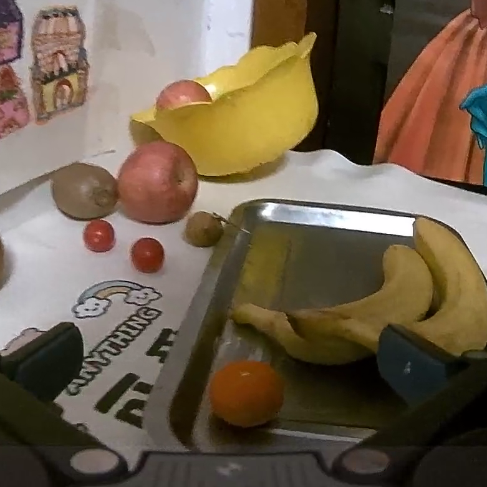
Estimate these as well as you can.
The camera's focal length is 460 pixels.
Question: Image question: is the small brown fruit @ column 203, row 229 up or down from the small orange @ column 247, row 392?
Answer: up

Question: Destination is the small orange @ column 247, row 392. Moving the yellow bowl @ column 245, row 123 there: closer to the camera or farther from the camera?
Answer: closer

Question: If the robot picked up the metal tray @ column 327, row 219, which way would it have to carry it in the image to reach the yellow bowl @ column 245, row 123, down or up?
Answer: up

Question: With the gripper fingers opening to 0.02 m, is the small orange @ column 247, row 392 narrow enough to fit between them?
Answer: No.

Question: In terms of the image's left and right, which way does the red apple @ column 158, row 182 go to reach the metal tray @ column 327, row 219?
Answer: right

